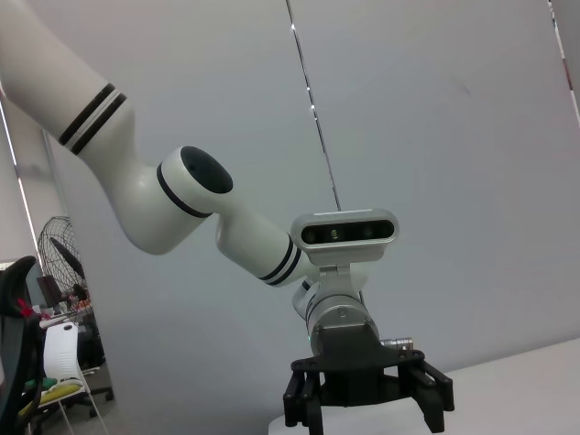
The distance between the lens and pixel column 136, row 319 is 86.5 cm.
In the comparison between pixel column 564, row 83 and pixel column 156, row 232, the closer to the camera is pixel column 156, row 232.
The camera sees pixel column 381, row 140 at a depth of 87.8 cm.
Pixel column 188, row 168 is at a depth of 47.2 cm.
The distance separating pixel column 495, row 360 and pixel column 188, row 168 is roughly 62.9 cm.
